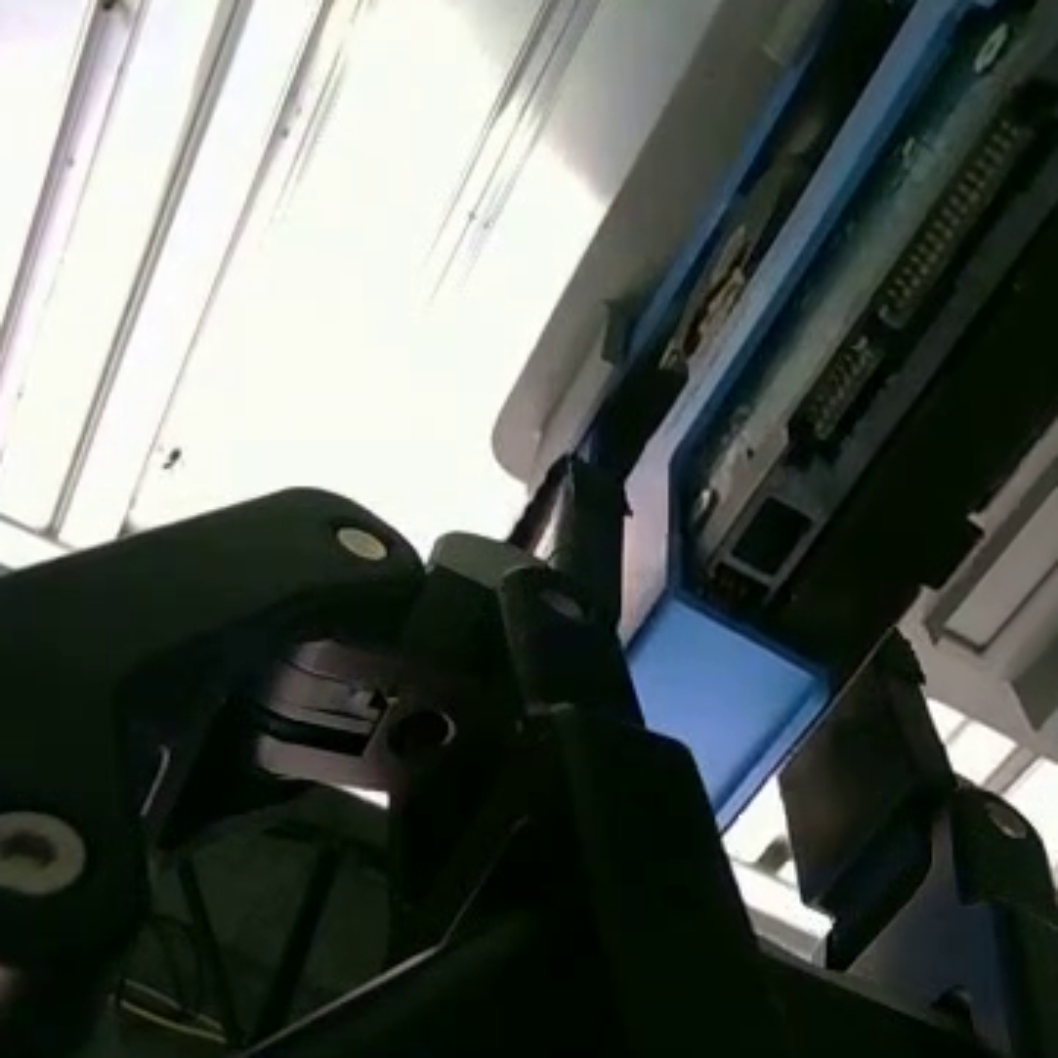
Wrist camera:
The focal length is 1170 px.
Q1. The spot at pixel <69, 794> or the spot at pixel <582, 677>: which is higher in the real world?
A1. spot at pixel <69, 794>

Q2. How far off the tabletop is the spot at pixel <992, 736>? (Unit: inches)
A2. 0.0

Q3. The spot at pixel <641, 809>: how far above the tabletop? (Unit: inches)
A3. 8.0

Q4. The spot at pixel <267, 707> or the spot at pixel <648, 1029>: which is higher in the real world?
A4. spot at pixel <648, 1029>

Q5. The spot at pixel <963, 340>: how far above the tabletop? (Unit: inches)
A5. 6.3

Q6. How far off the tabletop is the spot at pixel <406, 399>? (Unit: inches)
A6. 0.0

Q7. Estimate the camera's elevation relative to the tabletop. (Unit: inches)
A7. 10.7

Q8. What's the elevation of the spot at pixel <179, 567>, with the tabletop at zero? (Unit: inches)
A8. 7.5

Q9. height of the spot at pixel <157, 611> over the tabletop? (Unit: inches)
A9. 7.7

